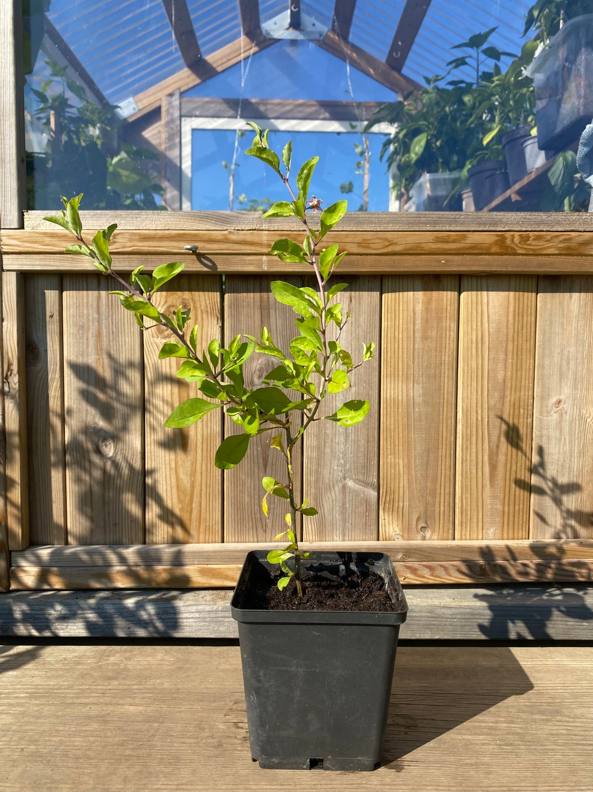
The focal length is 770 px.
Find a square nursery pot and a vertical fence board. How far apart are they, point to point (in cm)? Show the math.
Square nursery pot: pixel (318, 671), depth ≈ 66.2 cm
Vertical fence board: pixel (189, 446), depth ≈ 89.1 cm
Offset in the image plane ≈ 22.9 cm
Depth offset = 89.1 - 66.2 = 22.9 cm
Total distance = √(offset in the image plane² + depth offset²) = √(22.9² + 22.9²) = 32.4 cm
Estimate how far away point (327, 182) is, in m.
0.902
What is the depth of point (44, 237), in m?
0.854
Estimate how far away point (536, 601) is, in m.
0.888
